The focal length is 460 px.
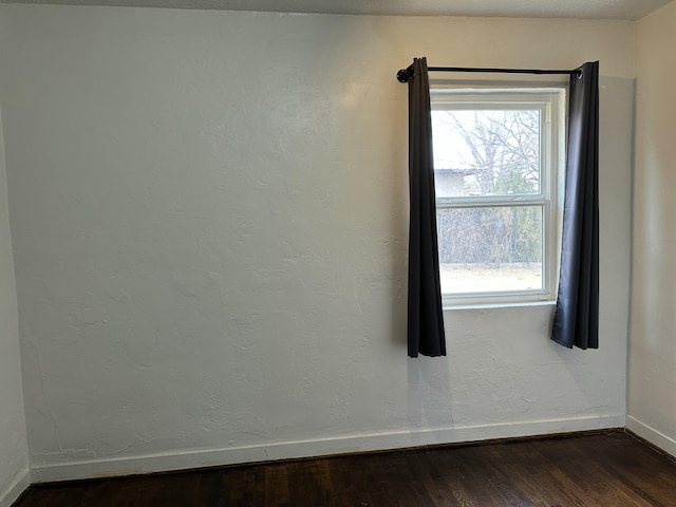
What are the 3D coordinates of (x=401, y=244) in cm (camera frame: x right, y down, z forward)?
(34, -5, 247)

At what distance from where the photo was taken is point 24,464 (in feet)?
7.41

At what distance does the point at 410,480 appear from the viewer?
2.27m

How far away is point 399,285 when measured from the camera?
2492mm

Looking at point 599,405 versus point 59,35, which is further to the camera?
point 599,405

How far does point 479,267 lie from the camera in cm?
262

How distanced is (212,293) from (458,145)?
5.06ft

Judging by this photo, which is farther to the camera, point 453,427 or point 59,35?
point 453,427

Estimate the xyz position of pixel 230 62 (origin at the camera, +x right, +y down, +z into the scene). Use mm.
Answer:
(-529, -941, 2289)

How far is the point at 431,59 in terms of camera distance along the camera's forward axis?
2.43 meters

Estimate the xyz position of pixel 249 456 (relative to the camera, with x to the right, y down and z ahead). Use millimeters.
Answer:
(-464, 1070, 2441)

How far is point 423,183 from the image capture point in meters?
2.30

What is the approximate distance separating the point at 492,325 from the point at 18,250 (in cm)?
245

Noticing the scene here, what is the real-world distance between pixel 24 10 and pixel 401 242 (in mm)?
2103

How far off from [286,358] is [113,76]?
64.1 inches

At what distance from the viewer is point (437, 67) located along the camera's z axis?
2416mm

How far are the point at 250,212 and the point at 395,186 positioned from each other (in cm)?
76

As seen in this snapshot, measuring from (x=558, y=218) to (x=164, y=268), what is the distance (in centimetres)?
216

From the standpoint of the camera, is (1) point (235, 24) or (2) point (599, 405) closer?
(1) point (235, 24)

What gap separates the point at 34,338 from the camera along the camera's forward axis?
88.9 inches

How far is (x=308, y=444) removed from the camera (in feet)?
8.14
